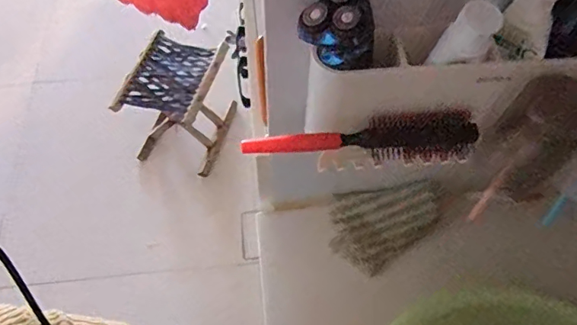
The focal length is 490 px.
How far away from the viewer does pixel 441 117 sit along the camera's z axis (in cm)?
43.5

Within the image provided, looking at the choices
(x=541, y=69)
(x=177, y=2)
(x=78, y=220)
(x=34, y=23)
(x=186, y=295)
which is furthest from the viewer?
(x=34, y=23)

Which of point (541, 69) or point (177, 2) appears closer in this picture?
point (177, 2)

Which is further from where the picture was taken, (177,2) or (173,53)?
(173,53)

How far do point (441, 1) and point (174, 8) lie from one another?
22.8cm

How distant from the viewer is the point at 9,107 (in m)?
1.843

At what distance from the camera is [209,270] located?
1.525m

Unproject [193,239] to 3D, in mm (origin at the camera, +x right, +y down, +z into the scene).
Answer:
(-306, 247, 1577)

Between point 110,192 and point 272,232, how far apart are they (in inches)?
45.95

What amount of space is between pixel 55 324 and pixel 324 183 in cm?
38.3

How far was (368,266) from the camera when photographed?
0.647 meters

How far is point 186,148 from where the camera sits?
1681 millimetres

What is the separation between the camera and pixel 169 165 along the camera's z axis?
168.1 centimetres

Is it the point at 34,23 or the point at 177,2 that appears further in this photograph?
the point at 34,23

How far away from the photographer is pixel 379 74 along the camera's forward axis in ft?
1.317

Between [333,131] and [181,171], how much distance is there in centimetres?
129.6

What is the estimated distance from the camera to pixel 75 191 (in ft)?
5.631

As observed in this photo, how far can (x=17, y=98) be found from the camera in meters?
1.829

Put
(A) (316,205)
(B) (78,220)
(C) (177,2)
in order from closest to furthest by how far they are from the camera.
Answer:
(C) (177,2) < (A) (316,205) < (B) (78,220)

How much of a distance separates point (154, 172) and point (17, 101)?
24.61 inches

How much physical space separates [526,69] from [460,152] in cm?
8.9

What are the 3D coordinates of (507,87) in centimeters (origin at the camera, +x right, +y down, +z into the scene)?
(18.5, -6.4, 41.4)

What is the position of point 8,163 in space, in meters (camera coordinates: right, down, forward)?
(-1.028, 0.004, 1.795)
